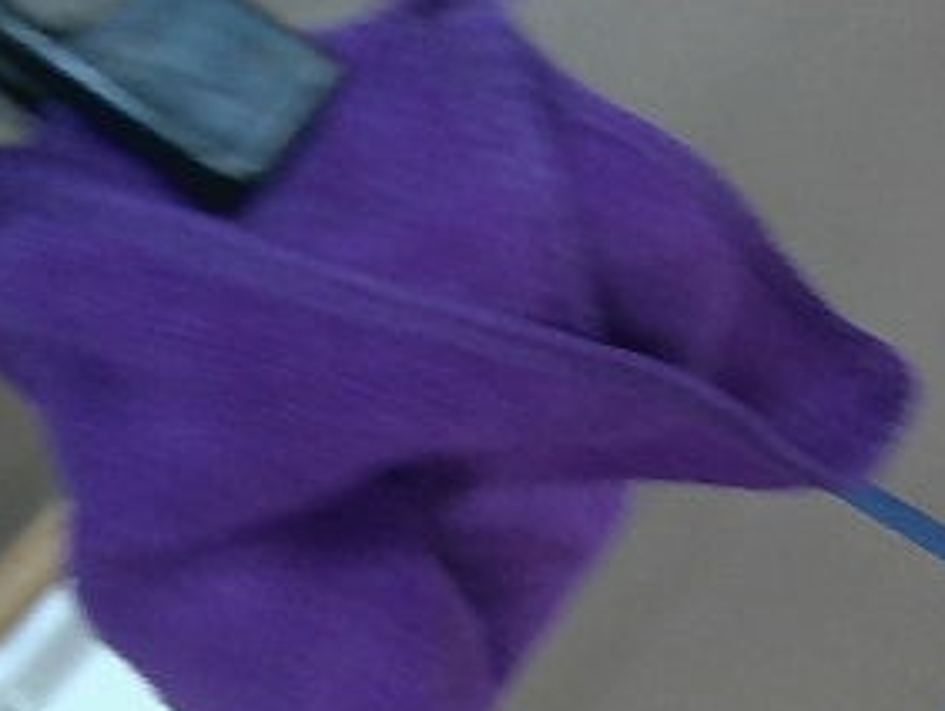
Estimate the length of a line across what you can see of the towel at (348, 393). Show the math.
Real size ≈ 11.3 cm
Edge pixels: (71, 550), (725, 181)
Size in the image = sqrt((725 - 71)^2 + (550 - 181)^2) = 751 px
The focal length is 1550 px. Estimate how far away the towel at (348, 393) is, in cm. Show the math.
Distance = focal length * real size / size in the image = 1550 * 11.3 / 751 = 23.3 cm
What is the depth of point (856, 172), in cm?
53.5
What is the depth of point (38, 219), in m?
0.214
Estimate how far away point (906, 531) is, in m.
0.478
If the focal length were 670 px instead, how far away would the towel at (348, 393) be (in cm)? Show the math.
Distance = focal length * real size / size in the image = 670 * 11.3 / 751 = 10.1 cm
